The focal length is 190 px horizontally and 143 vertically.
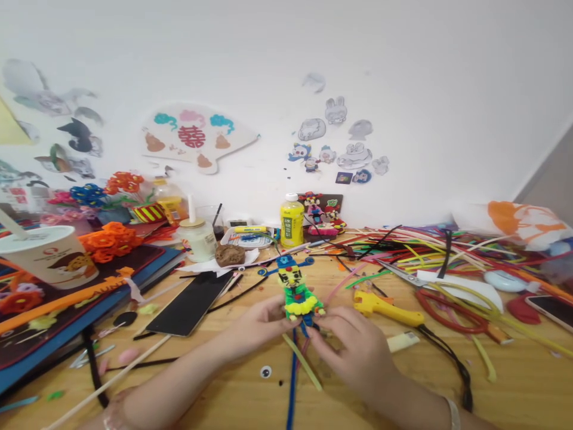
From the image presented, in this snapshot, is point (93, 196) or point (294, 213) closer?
point (294, 213)

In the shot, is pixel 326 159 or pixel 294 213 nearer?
pixel 294 213

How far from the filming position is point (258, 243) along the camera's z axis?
22.34 inches

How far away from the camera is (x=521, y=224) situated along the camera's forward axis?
0.426 m

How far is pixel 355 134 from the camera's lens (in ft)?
1.541

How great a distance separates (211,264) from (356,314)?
1.188 feet

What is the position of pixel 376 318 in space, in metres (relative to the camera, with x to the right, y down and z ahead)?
(0.157, 0.238, 0.322)

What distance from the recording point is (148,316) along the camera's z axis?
34.6 cm

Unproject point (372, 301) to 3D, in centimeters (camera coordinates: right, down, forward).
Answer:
(15.5, 20.5, 33.3)

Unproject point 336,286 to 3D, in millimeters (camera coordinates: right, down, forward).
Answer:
(105, 200, 395)

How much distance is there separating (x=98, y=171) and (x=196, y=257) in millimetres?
478

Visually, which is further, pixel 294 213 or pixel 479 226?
pixel 479 226

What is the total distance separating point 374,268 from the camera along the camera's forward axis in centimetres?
44.6

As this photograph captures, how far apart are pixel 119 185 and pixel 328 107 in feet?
1.997

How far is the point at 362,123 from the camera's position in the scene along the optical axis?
0.457 m

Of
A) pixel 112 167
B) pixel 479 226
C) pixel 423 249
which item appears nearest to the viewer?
pixel 423 249

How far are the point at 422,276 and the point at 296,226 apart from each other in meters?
0.320

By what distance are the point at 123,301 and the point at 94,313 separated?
0.124ft

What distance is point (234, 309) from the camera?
357mm

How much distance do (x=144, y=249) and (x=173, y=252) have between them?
0.226 feet

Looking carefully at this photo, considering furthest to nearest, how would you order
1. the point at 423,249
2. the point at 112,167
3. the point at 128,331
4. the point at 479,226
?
the point at 112,167
the point at 479,226
the point at 423,249
the point at 128,331

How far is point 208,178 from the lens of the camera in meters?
0.584

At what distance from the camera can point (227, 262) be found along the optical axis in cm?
44.8
